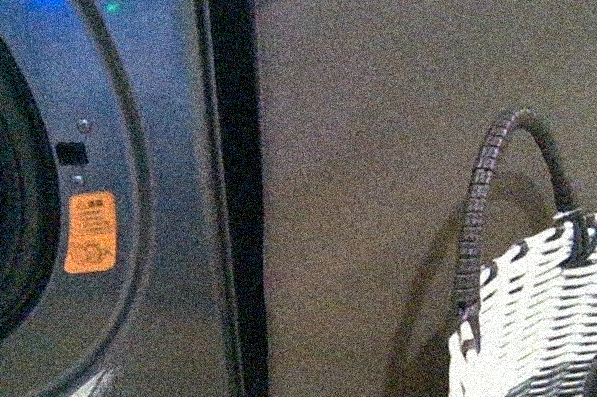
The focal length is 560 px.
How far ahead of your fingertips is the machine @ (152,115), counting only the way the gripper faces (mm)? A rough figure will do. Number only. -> 228
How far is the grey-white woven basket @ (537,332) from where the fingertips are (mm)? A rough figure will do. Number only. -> 256
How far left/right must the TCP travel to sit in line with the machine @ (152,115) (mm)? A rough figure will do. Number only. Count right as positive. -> -87
